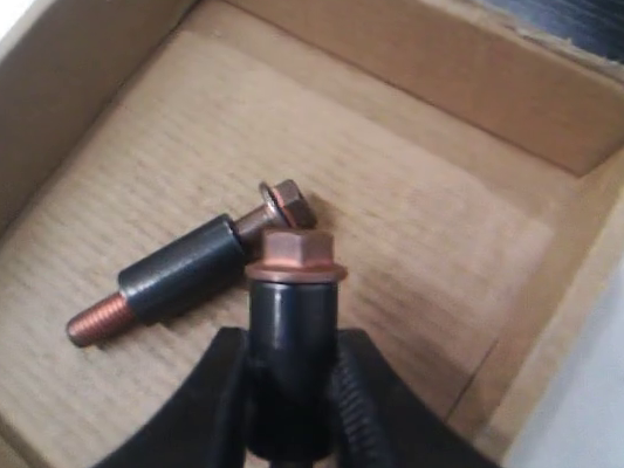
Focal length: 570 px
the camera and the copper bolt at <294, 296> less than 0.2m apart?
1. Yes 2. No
1.
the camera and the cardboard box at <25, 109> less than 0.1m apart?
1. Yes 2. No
2.
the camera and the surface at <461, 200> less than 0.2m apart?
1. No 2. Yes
2.
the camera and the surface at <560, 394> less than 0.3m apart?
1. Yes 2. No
1.
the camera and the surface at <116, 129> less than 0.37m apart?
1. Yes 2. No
1.
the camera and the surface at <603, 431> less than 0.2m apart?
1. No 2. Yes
2.
